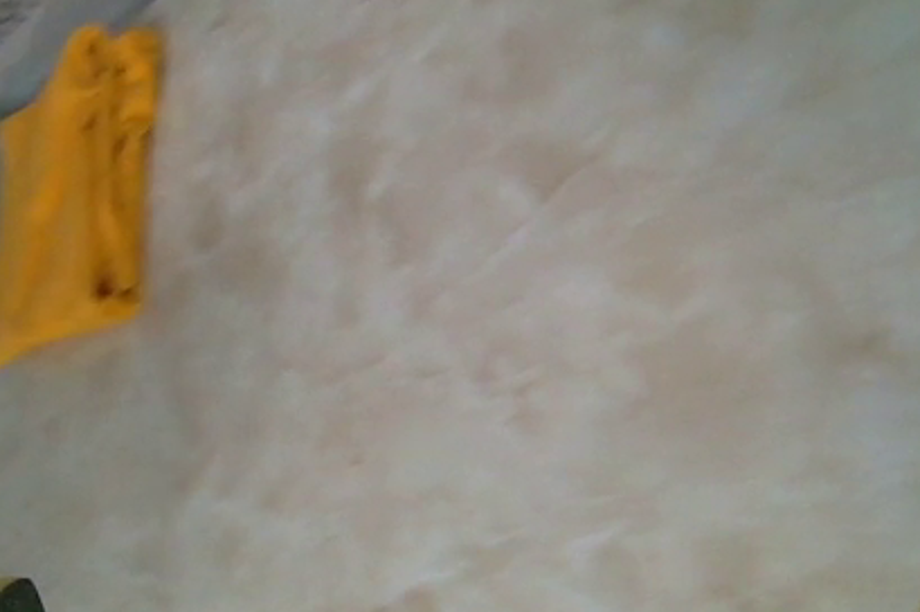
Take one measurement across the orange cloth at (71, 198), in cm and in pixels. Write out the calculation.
Physical span ≈ 21.3 cm
Endpoints: (55, 338), (92, 28)
Span in the image = √((92 − 55)² + (338 − 28)²) = 312 px
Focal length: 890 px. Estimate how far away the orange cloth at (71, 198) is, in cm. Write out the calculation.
Distance from the camera = focal length × physical span ÷ span in the image = 890 × 21.3 ÷ 312 = 60.8 cm
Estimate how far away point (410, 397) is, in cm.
39.2
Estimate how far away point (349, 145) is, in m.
0.456
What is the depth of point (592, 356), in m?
0.331
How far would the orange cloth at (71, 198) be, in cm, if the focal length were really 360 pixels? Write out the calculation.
Distance from the camera = focal length × physical span ÷ span in the image = 360 × 21.3 ÷ 312 = 24.6 cm
